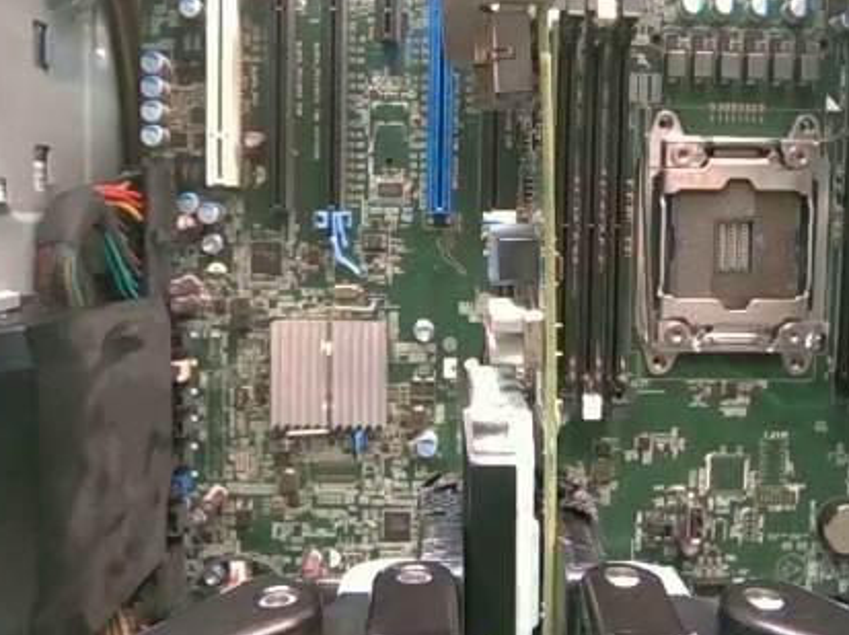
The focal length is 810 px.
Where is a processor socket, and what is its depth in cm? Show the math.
Position in the image: (734, 206)
Edges: (732, 138), (732, 352)
Size in the image = 352 - 138 = 214 px
Real size: about 8.4 cm
Distance = focal length * real size / size in the image = 810 * 8.4 / 214 = 31.8 cm
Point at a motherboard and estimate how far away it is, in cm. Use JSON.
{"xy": [751, 313], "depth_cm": 31.7}
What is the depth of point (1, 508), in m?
0.195
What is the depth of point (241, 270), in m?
0.315
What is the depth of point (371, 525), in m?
0.322
